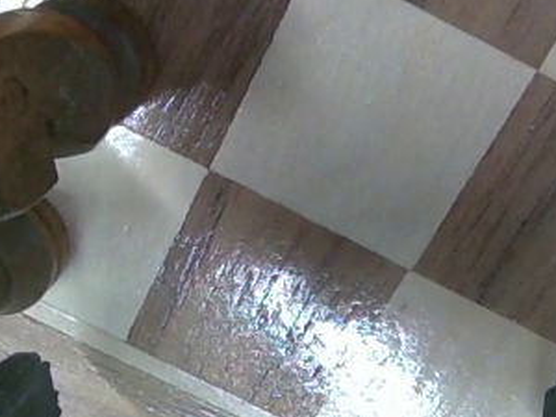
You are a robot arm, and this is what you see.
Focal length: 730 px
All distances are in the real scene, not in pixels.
Pixel (x=162, y=256) and pixel (x=49, y=395) sit about 2.2 cm from each other.
The camera sees pixel (x=345, y=221) at a depth of 9.5 cm.
Pixel (x=49, y=395) sits 9.4 cm from the camera.
The distance between the lens and pixel (x=162, y=256) is 10.1 cm.
Pixel (x=299, y=199) and pixel (x=210, y=408) are 3.7 cm apart.
Looking through the camera, pixel (x=299, y=199) is about 9.5 cm away.
Straight-line distance, pixel (x=113, y=328) to pixel (x=345, y=221): 3.8 cm.
